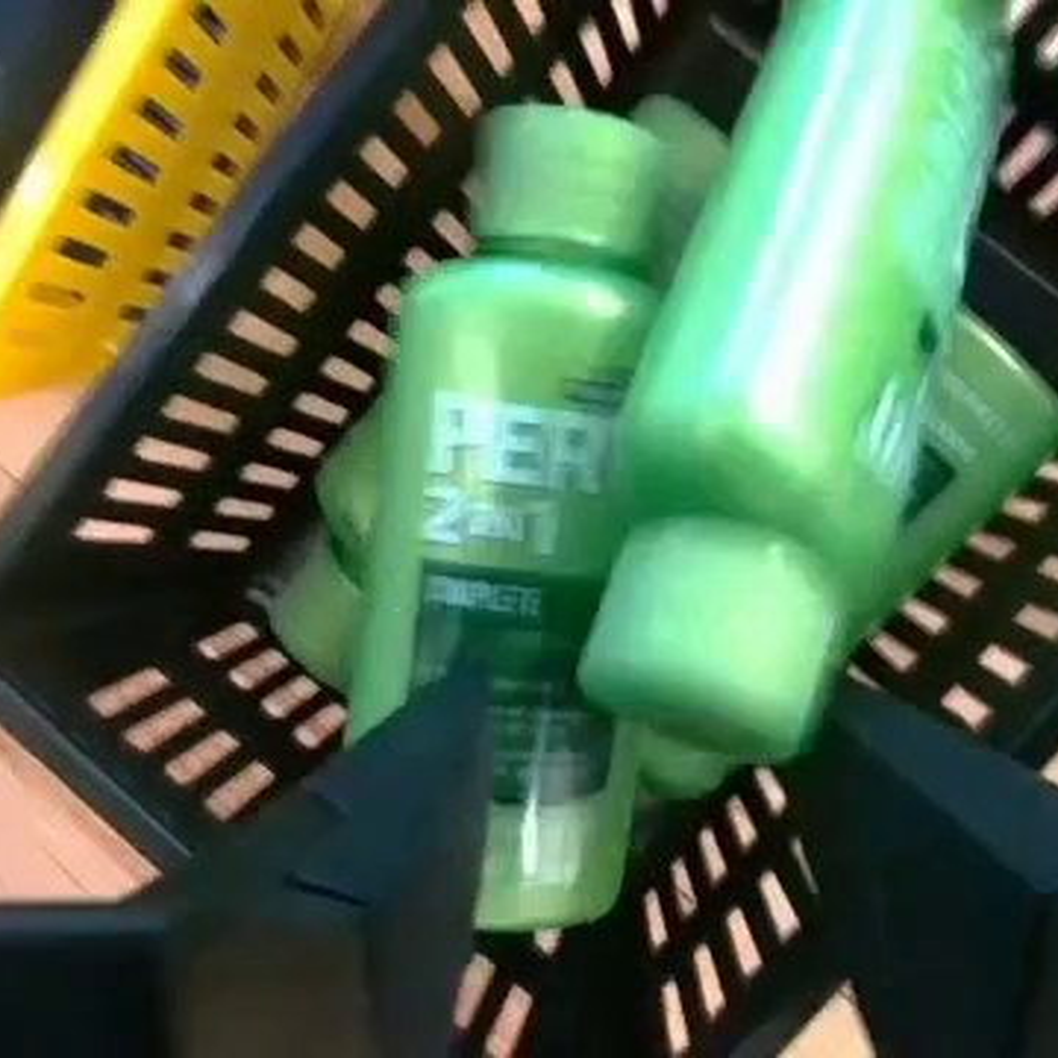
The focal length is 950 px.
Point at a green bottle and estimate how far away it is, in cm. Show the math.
Pixel: (315, 606)
Edges: (305, 665), (343, 439)
Apparent span = √((343 − 305)² + (665 − 439)²) = 229 px
Physical span ≈ 3.4 cm
Depth = focal length × physical span / apparent span = 950 × 3.4 / 229 = 14.1 cm
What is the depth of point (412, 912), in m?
0.07
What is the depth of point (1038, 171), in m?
0.14
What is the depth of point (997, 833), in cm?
6.6
